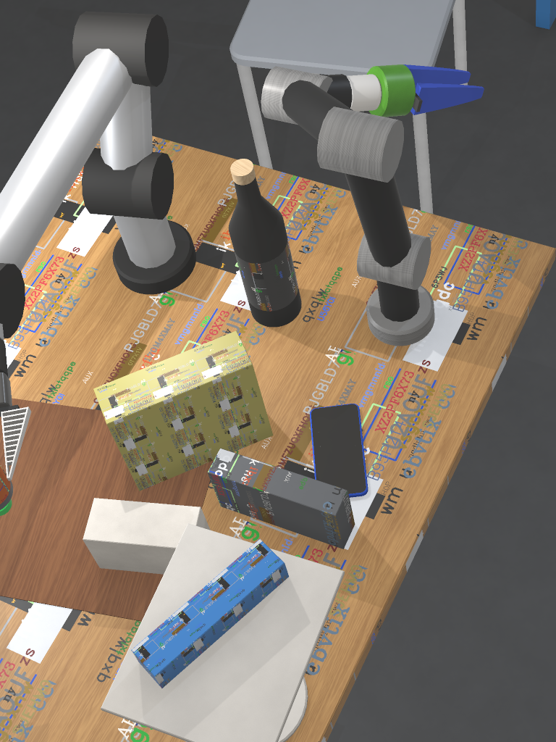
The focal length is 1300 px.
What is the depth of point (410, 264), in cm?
171.0
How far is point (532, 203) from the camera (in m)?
3.00
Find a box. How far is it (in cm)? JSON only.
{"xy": [211, 613], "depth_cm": 141.3}
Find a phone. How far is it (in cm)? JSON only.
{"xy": [339, 448], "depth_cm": 176.2}
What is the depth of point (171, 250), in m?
1.95
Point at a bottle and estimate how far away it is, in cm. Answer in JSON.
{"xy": [263, 252], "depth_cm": 175.8}
